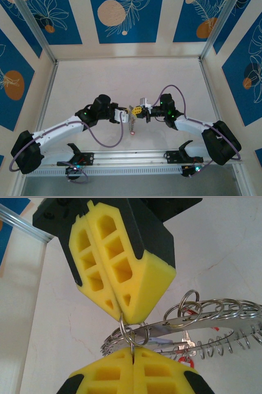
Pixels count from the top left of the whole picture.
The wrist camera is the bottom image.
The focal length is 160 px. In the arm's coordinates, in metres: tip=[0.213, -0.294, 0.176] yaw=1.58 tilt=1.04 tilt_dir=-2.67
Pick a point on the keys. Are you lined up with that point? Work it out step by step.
Keys: pixel (192, 353)
Where the gripper would land if it went straight down: (208, 362)
Gap right in the picture: about -0.018 m
Gap up in the picture: about 0.011 m
Picture right, in the arm's axes = (cos(yaw), sin(yaw)) = (cos(1.58), sin(1.58)) = (-0.009, 1.000)
Picture up, in the arm's axes = (-sin(yaw), cos(yaw)) = (-1.000, -0.009)
Move = gap right * picture right + gap up * picture up = -0.018 * (-0.009, 1.000) + 0.011 * (-1.000, -0.009) = (-0.011, -0.018) m
New position = tip + move = (0.213, -0.294) + (-0.011, -0.018) = (0.202, -0.312) m
Length of the move = sqrt((-0.011)^2 + (-0.018)^2) = 0.021 m
Lined up (within 0.02 m)? 0.021 >= 0.02, so no
